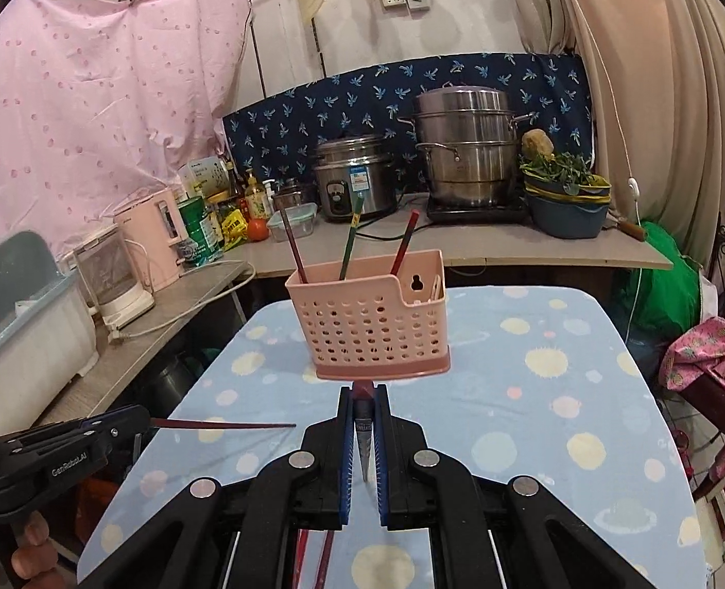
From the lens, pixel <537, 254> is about 0.596 meters away.
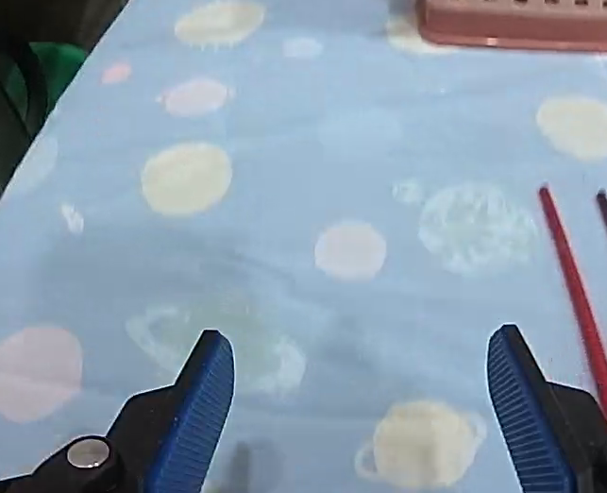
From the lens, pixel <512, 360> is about 0.106 meters away.
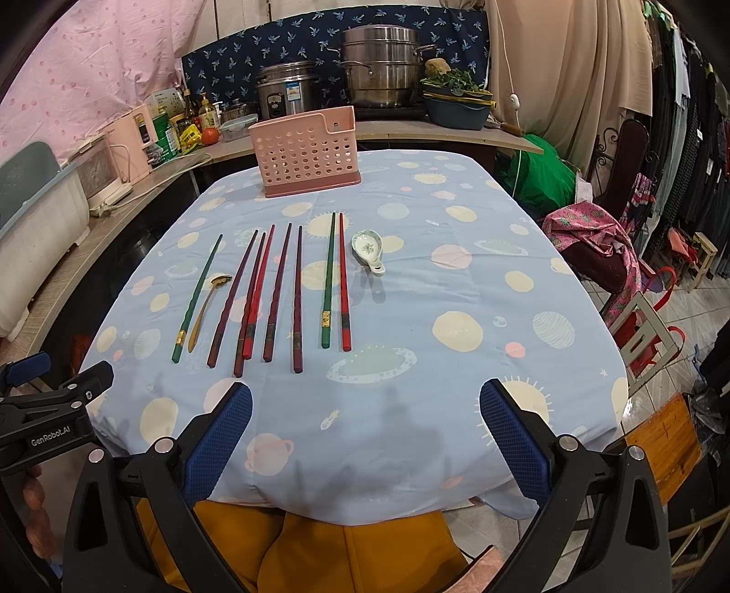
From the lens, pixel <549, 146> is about 0.896 meters away.
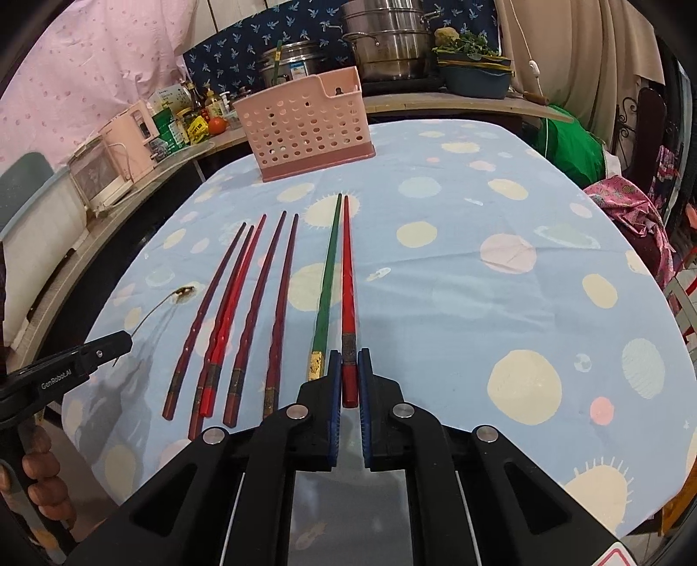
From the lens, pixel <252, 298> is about 0.211 meters away.
